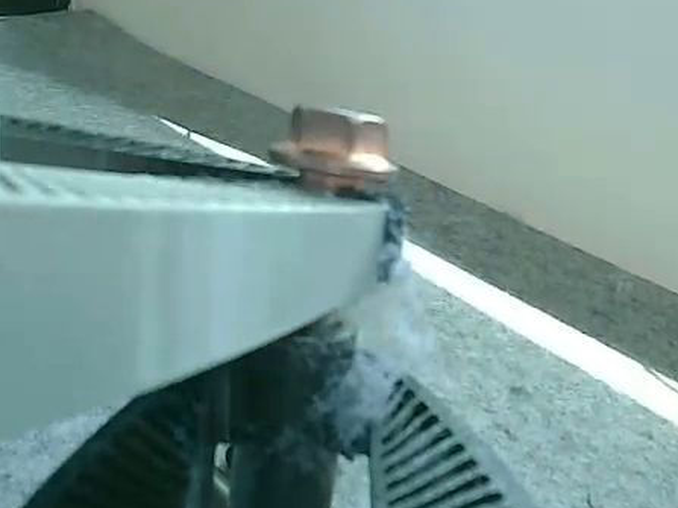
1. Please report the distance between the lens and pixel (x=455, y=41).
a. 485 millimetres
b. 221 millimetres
a
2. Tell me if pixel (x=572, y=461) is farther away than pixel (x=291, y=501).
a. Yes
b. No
a
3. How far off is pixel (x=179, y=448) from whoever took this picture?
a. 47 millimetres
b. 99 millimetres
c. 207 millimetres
b
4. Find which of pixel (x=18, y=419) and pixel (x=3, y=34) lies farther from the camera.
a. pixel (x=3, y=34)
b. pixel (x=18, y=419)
a
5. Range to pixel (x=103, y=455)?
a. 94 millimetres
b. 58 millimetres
a
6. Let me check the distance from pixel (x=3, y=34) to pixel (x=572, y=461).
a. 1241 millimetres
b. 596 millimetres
b
